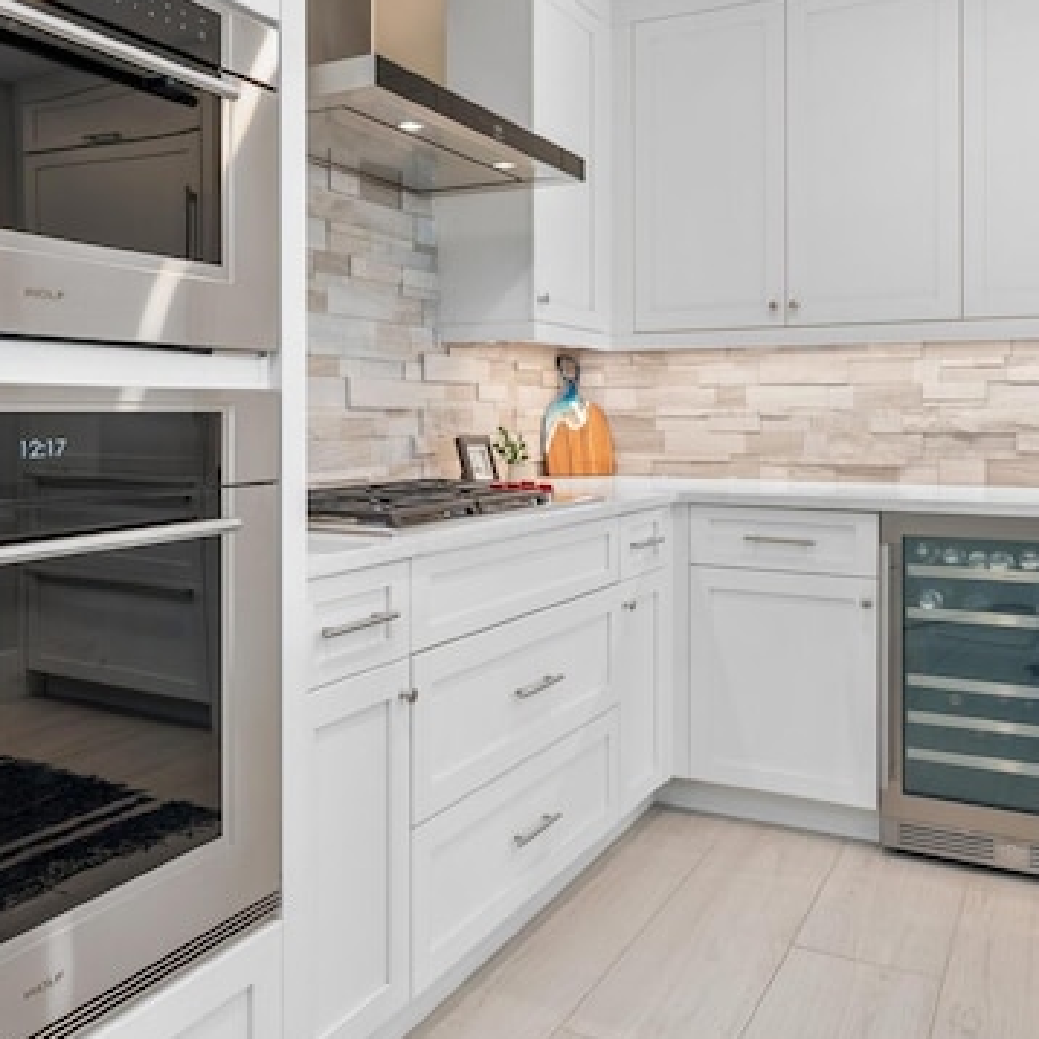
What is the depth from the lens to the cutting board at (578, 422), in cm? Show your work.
Edges: (572, 353), (579, 478)
Physical span across the line of sight ~ 40.8 cm
Span in the image = sqrt((579 - 572)**2 + (478 - 353)**2) = 125 px
Focal length ~ 1110 px
Distance from the camera = focal length * physical span / span in the image = 1110 * 40.8 / 125 = 362.3 cm
